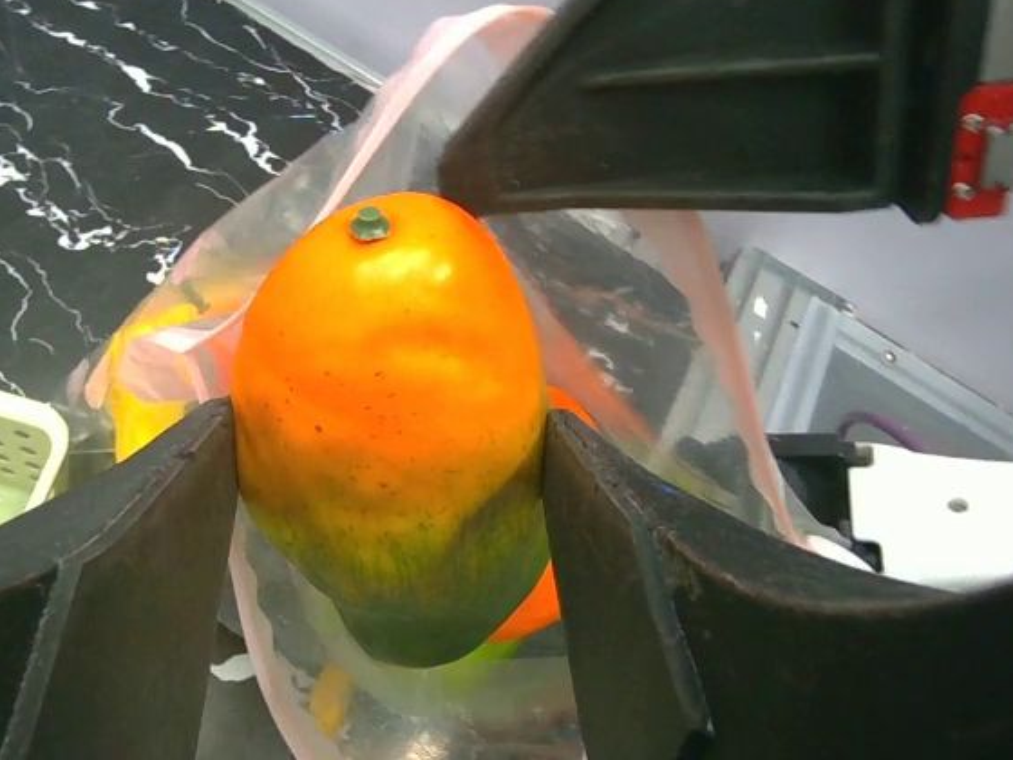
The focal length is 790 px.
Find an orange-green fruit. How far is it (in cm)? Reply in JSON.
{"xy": [386, 389], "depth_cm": 11.9}
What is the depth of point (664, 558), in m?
0.080
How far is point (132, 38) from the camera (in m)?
0.568
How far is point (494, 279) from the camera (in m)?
0.127
